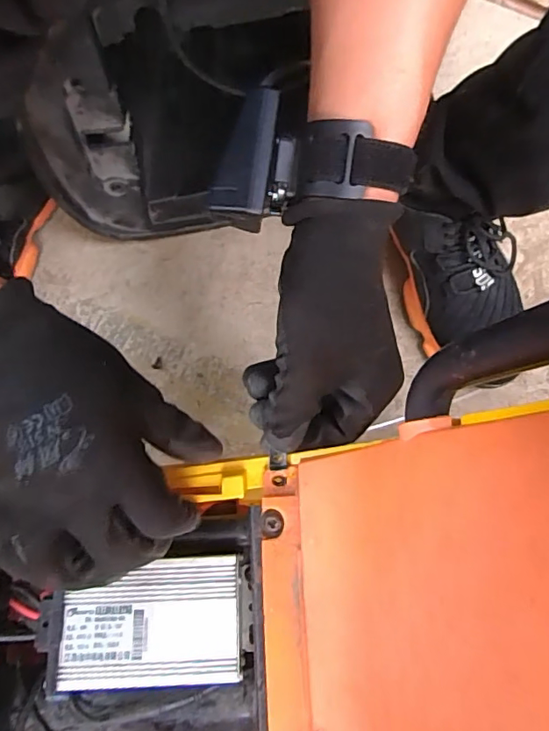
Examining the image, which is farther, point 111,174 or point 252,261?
point 252,261

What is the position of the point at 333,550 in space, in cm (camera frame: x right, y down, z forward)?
(3.0, 9.3, 25.5)

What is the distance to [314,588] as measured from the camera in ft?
0.849

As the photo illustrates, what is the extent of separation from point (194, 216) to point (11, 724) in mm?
431

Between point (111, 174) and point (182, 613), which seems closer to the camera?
point (182, 613)

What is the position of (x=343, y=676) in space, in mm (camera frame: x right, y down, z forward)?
(32, 146, 238)

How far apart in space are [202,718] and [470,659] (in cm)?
21.9

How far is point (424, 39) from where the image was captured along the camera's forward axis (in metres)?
0.224

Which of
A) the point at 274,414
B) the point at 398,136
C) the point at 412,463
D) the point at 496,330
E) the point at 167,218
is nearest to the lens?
the point at 496,330

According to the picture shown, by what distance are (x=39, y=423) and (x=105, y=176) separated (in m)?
0.299

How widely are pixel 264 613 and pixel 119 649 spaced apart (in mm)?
86

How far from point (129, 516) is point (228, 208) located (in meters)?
0.164

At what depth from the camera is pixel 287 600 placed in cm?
26.8

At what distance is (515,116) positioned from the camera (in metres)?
0.331

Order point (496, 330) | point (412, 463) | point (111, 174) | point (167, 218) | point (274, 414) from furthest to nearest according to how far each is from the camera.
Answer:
point (167, 218) → point (111, 174) → point (274, 414) → point (412, 463) → point (496, 330)

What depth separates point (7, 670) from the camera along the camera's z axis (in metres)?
0.306

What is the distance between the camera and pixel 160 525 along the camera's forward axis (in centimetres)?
25.5

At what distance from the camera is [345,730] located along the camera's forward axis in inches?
9.28

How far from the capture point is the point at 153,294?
0.529m

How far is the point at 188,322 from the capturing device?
0.521 meters

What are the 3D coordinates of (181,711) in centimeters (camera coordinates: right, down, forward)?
(-5.4, 20.2, 29.7)

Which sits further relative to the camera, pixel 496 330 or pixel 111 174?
pixel 111 174
